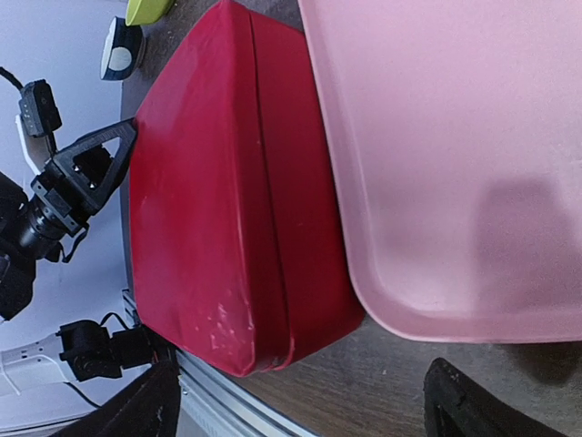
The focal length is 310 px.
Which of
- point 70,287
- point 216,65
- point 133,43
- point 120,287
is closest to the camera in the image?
point 216,65

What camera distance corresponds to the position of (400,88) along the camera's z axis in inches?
5.07

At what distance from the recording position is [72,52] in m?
0.509

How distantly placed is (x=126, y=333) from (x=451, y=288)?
1.536ft

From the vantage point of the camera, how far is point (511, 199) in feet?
0.322

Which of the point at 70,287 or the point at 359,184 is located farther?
the point at 70,287

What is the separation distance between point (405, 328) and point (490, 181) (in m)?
0.072

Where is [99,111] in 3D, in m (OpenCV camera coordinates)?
(-0.438, -0.235, 0.568)

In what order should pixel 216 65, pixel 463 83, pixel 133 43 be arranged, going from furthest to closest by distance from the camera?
pixel 133 43 → pixel 216 65 → pixel 463 83

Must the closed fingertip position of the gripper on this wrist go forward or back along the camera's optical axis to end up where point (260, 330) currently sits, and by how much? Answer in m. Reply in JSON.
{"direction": "forward", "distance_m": 0.018}

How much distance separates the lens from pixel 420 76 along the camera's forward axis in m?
0.121

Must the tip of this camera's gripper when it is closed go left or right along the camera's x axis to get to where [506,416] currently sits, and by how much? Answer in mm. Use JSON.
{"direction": "right", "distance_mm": 50}

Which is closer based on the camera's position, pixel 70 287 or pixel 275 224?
pixel 275 224

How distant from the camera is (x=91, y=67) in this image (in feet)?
1.792

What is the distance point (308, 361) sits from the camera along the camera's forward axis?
0.189 meters

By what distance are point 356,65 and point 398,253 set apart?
97 mm

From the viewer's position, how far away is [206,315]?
0.134 metres

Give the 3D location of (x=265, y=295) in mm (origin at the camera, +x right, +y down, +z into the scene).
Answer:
(-11, 30, 114)

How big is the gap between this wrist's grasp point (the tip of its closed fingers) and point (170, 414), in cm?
4.5

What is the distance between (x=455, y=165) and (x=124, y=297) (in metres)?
0.698

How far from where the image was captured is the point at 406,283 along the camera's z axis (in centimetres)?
13.4

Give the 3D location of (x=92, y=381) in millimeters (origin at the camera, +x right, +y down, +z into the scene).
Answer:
(-478, 388, 545)

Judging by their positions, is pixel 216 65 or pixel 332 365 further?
pixel 332 365

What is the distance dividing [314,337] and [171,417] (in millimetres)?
68

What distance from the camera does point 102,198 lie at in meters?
0.243

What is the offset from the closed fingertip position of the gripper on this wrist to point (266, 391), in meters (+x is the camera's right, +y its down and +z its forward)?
(-0.025, 0.090, 0.135)

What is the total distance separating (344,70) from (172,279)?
5.90 inches
